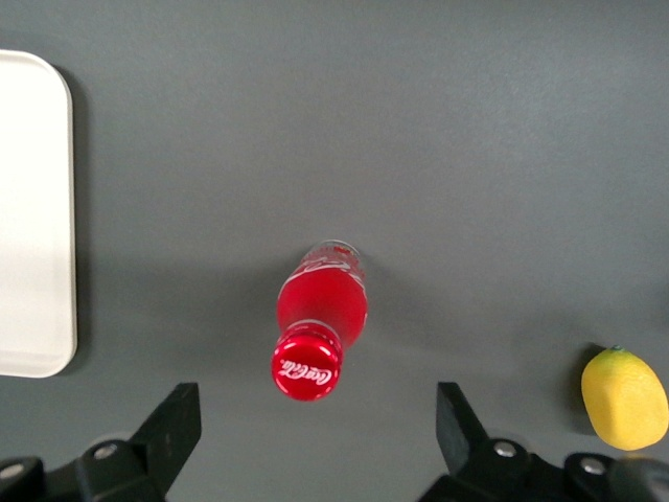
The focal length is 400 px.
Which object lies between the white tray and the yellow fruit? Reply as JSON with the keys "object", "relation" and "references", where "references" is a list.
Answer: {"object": "red bottle", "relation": "between", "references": ["white tray", "yellow fruit"]}
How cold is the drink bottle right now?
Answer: Can't tell from the photo.
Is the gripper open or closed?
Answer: Open
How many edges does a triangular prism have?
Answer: Nine
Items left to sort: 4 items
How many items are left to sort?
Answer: 4 items
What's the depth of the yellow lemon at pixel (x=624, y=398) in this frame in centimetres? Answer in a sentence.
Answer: Seen from the camera, the yellow lemon at pixel (x=624, y=398) lies at a depth of 30.4 cm.
